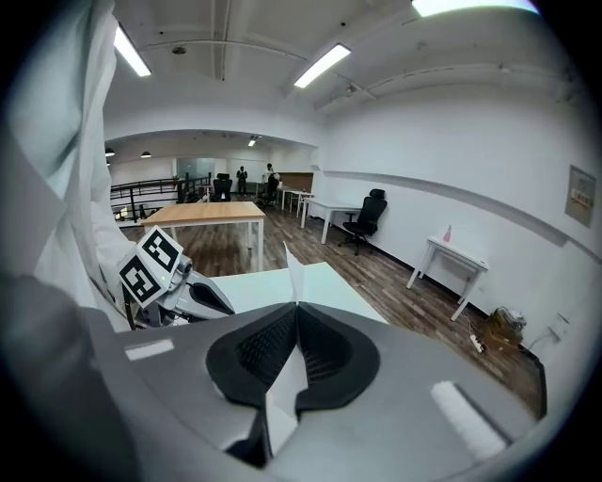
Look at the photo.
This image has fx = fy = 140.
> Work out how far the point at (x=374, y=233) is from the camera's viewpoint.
It's about 2.42 m away.
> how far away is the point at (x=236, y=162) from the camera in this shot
I'd estimate 4.78 m.
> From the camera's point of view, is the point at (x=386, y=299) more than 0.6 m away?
yes
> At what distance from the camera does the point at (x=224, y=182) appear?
The point at (x=224, y=182) sits about 3.00 m away.
